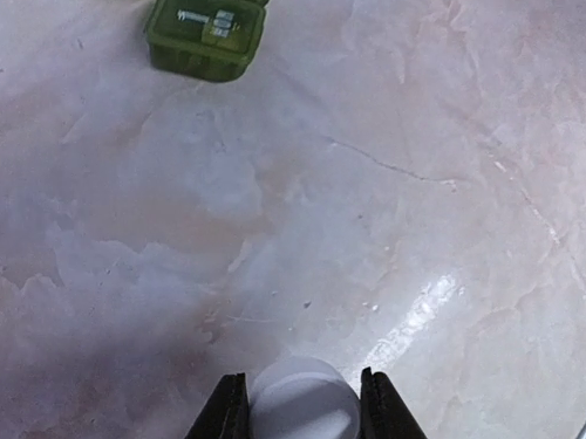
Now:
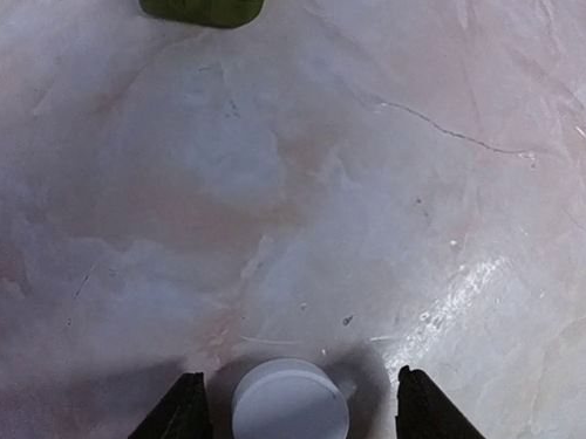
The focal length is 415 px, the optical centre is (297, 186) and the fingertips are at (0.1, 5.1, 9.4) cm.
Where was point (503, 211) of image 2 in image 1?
[428, 225]
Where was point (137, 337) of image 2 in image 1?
[148, 317]
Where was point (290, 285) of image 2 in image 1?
[264, 277]
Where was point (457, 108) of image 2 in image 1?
[392, 146]
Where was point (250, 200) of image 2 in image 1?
[234, 214]
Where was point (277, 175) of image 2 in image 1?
[254, 195]
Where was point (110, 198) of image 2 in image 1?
[128, 211]
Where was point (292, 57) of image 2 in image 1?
[266, 107]
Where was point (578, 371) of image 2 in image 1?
[498, 353]
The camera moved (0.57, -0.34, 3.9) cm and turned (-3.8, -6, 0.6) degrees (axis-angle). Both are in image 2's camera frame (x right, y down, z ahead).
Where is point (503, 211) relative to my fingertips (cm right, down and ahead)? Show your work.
Match in image 1: (428, 225)
Lens distortion: too large to triangulate
Depth by eye ≈ 11.9 cm
Right of the camera ≈ 6.4 cm
Down from the camera ≈ 0.8 cm
From the fingertips = (right, down, depth) − fingertips = (6.4, 0.8, 11.9) − (0.1, 5.1, 9.4) = (6.3, -4.3, 2.5) cm
If I closed now, would that point be between the fingertips? no
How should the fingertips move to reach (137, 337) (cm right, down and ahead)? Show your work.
Match in image 1: (148, 317)
Lens distortion: large, but it has little effect on this depth
Without the rotation = (148, 317) rotated by (3.8, 6, -0.6) degrees = (199, 285)
Disparity in x = 199 − 137 = 62 px
Pixels from centre = 199 − 297 = -98 px
Depth = (focal length × move right − pixels from centre × move ahead) ÷ disparity = (415 × 0.57 − (-98) × 3.9) ÷ 62 = (236.55 − (-382.2)) ÷ 62 = 618.75 ÷ 62 = 10.0 cm
Right of the camera ≈ -4.3 cm
Down from the camera ≈ 4.0 cm
From the fingertips = (right, down, depth) − fingertips = (-4.3, 4.0, 10.0) − (0.1, 5.1, 9.4) = (-4.4, -1.1, 0.6) cm
If I closed now, would that point be between the fingertips? maybe
